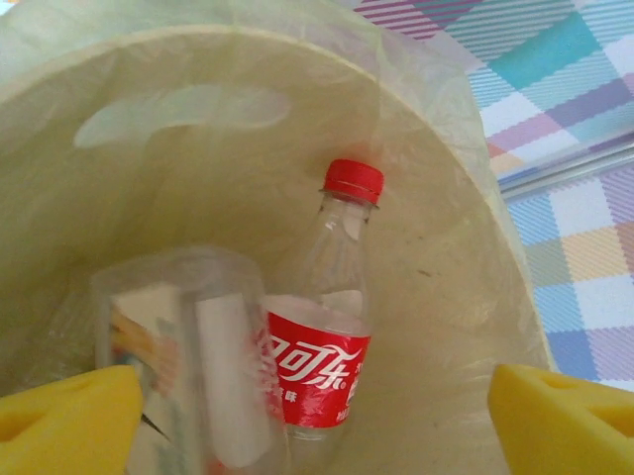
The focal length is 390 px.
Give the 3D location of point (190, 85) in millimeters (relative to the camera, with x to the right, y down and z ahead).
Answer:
(-41, -52, 132)

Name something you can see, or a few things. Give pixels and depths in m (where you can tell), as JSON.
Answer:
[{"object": "red-labelled bottle", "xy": [327, 297], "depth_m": 0.186}, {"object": "clear bottle", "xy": [332, 262]}]

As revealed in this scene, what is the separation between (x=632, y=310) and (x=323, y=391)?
73.1cm

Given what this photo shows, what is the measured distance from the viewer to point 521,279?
0.682 ft

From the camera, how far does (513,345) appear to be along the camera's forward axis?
0.690 ft

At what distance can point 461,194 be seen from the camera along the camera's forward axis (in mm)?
201

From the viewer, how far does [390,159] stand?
196mm

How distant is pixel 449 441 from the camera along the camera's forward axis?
221 millimetres

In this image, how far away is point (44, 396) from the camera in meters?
0.073

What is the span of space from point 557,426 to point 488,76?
0.460m

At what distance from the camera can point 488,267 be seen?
215 mm

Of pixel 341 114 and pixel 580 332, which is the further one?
pixel 580 332

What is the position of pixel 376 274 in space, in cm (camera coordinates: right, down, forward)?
(4.2, 2.3, 24.8)

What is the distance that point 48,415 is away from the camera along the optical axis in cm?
6.7

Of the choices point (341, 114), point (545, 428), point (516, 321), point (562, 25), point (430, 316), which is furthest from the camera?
point (562, 25)

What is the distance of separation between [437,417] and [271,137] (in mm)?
187

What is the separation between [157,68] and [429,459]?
239mm
